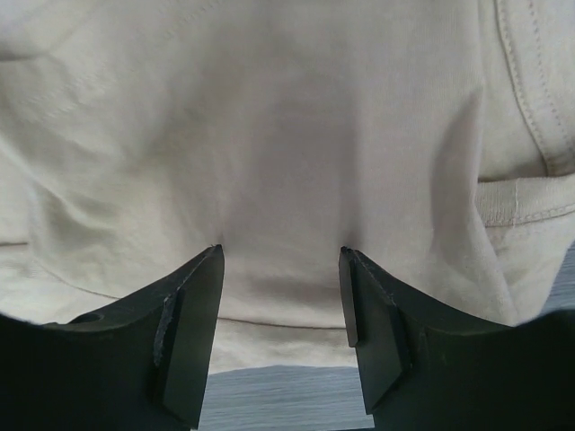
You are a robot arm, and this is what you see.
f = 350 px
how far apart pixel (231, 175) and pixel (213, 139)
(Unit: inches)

0.6 in

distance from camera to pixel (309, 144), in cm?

13.6 cm

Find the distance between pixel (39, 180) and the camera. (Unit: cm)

14.4 cm

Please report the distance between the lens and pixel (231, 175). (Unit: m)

0.143 m

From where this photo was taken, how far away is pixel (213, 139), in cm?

13.8 cm

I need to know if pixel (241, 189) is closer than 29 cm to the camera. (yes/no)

yes

